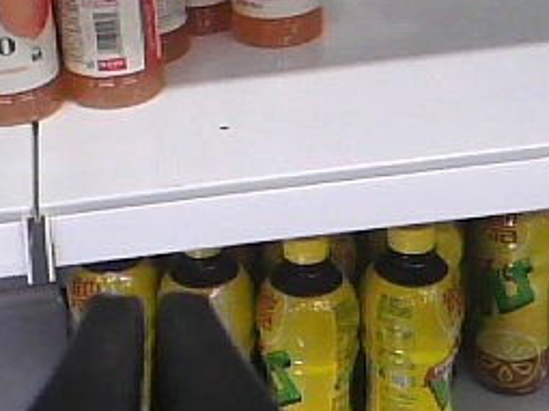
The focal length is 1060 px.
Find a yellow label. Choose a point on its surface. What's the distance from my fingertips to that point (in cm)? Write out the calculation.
Where the fingertips would meet: pixel (147, 373), depth ≈ 12.0 cm
Yellow label: pixel (306, 332), depth ≈ 68.9 cm
Forward = object depth - fingertip depth = 68.9 - 12.0 = 56.9 cm
Right of the fingertips ≈ 10.4 cm
Down from the fingertips ≈ 11.5 cm
Total distance = √(forward² + right² + down²) = √(56.9² + 10.4² + 11.5²) = 59.0 cm
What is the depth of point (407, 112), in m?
0.628
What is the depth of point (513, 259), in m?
0.767
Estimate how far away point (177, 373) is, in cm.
9.6
